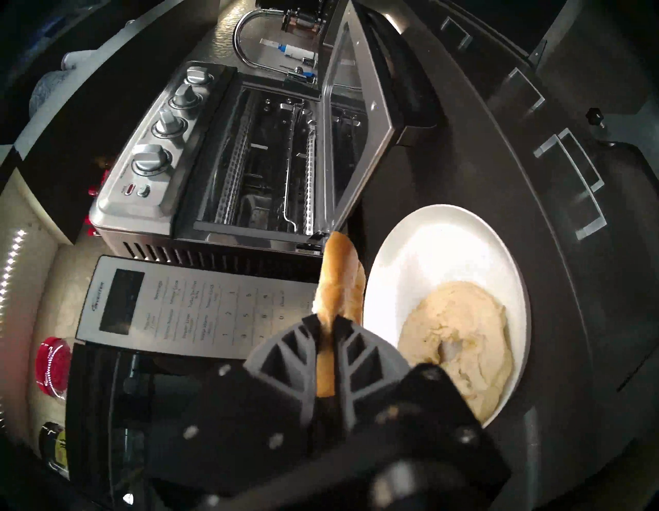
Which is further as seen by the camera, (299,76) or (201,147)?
(299,76)

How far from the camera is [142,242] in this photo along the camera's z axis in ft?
0.913

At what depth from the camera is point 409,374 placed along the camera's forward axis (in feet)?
0.255

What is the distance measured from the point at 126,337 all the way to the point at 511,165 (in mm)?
336

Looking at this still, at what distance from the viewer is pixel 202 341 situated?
0.221 m

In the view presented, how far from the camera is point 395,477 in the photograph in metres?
0.044

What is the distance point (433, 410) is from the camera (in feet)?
0.205

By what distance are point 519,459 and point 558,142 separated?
0.278 m

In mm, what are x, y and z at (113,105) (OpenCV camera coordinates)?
(-603, -418, 568)

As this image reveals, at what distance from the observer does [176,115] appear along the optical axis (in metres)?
0.332

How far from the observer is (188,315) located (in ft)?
0.740

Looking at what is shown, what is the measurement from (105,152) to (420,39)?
2.677 ft

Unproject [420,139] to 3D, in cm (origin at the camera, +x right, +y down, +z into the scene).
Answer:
(7.5, -9.3, 19.5)

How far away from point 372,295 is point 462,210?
0.141m

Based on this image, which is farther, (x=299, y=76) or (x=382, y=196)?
(x=299, y=76)

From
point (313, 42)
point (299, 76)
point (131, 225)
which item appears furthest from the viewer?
point (313, 42)

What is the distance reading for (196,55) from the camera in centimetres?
101.7

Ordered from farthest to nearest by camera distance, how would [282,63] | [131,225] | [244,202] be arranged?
[282,63], [244,202], [131,225]

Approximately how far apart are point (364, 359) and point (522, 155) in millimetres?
180

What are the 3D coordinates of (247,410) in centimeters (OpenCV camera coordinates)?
(-2.2, 4.2, 6.4)

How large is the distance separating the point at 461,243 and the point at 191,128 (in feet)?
1.214

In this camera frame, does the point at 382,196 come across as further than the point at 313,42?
No

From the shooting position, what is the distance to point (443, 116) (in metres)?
0.225
